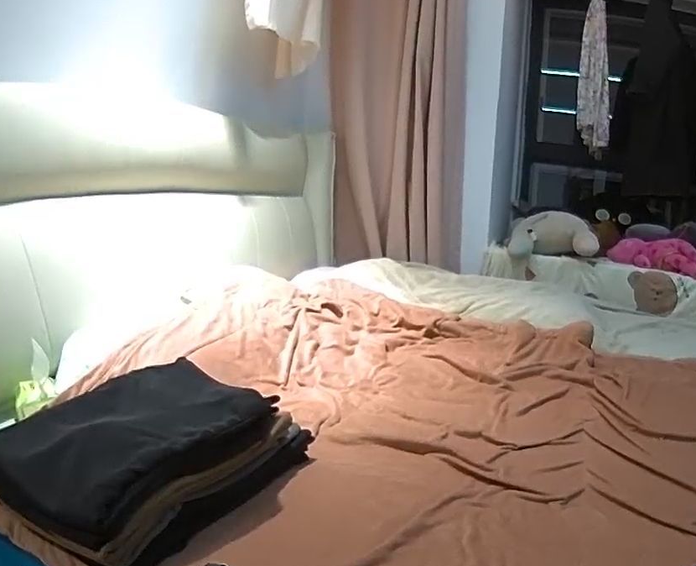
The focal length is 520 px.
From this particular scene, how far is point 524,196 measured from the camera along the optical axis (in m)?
2.718

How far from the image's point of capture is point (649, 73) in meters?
1.834

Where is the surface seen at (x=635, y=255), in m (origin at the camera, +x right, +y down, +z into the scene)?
(1.137, -0.159, 1.861)

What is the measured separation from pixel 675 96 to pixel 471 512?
2.109 metres

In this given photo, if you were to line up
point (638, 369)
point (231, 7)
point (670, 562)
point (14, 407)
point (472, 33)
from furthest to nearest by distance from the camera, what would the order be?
point (472, 33), point (231, 7), point (638, 369), point (14, 407), point (670, 562)

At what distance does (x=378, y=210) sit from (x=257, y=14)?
0.932m

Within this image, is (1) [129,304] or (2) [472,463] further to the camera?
(1) [129,304]

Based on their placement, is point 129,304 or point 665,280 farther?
point 665,280

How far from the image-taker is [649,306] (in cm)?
170.6

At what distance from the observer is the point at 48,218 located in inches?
36.23

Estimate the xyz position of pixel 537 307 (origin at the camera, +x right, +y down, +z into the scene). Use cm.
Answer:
(50.4, 5.6, 131.6)

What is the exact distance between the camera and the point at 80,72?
1063 millimetres

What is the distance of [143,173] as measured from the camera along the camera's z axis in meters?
1.207

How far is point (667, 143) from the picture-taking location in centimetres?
186.7

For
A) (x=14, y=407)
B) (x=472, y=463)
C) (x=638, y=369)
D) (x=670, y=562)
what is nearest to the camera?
(x=670, y=562)

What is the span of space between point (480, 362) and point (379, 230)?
3.645 feet

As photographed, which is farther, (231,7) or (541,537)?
(231,7)

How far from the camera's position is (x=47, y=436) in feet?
1.568

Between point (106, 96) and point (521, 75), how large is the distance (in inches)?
76.19

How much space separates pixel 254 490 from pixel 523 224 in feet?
5.601

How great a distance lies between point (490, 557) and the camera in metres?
0.420

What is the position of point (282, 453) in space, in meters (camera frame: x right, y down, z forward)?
(-0.085, 0.202, 0.603)

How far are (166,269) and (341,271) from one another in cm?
56.0
